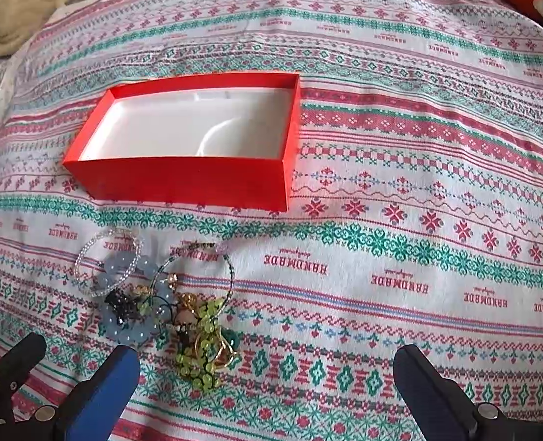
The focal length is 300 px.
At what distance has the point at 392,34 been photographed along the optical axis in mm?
312

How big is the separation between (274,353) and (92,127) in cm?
24.1

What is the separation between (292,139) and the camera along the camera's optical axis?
0.207 m

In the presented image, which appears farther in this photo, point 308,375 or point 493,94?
point 493,94

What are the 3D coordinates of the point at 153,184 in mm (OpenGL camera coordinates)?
(-89, 29, -215)

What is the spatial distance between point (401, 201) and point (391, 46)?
0.233 m

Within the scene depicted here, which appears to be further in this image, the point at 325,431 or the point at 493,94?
the point at 493,94

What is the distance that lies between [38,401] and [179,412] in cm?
13.8

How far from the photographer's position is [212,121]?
8.95 inches

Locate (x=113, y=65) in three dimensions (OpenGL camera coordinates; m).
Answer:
(-0.203, 0.211, -0.320)

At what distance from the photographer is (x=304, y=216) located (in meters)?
0.214

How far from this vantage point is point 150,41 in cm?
36.8

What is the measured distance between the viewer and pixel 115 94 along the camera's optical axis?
9.75 inches

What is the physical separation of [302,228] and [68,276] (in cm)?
19.5

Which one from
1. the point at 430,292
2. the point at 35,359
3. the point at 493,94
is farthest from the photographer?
the point at 493,94

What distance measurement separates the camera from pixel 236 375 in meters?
0.167

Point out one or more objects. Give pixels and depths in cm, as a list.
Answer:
- patterned cloth [425, 249]: 19.0 cm

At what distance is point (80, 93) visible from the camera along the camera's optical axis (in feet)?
1.072
